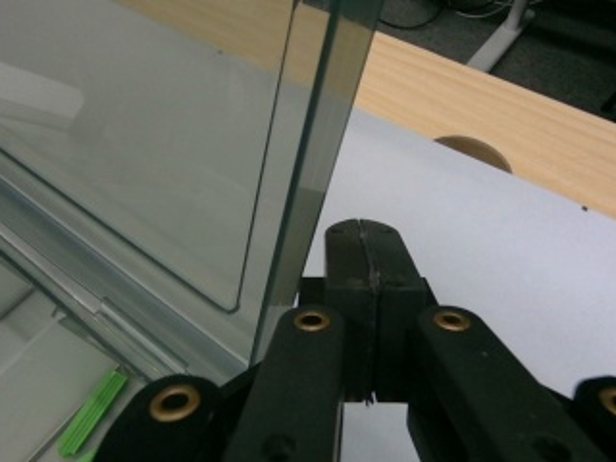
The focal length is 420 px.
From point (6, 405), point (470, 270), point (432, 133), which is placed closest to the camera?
point (6, 405)

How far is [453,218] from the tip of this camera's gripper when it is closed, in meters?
0.075

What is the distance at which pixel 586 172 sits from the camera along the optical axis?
0.710 ft

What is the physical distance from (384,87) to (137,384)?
0.209m

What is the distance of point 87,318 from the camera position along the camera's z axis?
0.107 m

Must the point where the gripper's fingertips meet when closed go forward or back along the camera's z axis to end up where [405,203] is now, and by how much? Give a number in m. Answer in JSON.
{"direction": "forward", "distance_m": 0.064}

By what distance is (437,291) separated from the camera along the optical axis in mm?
152

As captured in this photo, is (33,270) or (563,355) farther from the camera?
(563,355)

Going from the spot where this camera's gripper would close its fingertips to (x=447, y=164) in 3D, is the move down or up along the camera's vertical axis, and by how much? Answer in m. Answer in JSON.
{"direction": "up", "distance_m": 0.036}

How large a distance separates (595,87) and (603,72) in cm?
8.6

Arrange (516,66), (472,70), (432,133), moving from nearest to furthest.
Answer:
(432,133) → (472,70) → (516,66)

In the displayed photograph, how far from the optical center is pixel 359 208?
175 millimetres

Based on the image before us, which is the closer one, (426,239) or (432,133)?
(426,239)

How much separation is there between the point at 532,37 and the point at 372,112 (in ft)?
4.699

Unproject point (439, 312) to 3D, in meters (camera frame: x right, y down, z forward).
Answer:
(0.023, 0.014, 0.072)

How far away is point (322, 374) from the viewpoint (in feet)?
0.192

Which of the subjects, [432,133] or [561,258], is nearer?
[561,258]

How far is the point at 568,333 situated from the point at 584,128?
0.491 feet

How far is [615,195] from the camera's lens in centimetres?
20.8

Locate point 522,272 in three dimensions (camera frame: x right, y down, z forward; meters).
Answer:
(0.081, 0.016, 0.155)

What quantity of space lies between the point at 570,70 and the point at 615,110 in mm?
197

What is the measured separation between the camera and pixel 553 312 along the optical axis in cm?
14.6

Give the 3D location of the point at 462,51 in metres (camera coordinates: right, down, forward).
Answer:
(0.496, -0.575, 1.313)

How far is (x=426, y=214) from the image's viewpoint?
0.172 m

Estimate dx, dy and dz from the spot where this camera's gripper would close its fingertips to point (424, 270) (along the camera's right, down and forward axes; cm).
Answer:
(3.1, 0.9, 4.6)

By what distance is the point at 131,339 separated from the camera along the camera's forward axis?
0.342 ft
